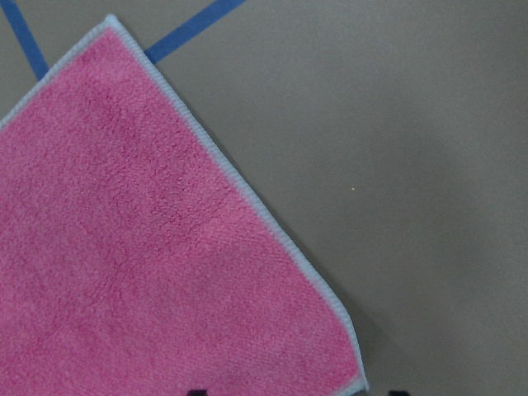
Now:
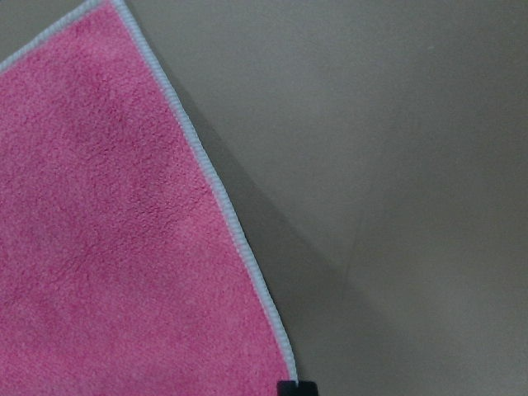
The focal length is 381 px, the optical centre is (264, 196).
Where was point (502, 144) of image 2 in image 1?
out of view
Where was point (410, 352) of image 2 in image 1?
out of view
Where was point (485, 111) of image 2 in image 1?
out of view
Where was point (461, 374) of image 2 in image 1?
out of view
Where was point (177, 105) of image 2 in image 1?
moved
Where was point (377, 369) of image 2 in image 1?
out of view
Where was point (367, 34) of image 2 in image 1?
out of view
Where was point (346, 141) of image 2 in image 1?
out of view
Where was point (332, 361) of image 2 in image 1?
out of view
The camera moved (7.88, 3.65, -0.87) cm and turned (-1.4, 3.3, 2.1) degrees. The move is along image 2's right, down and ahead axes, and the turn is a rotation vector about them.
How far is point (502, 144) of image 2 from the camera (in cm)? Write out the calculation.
Same point in image 1: out of view, so can't triangulate
Depth by eye ≈ 18.0 cm
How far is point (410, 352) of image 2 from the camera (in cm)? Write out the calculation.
Same point in image 1: out of view, so can't triangulate
Depth by eye ≈ 18.9 cm
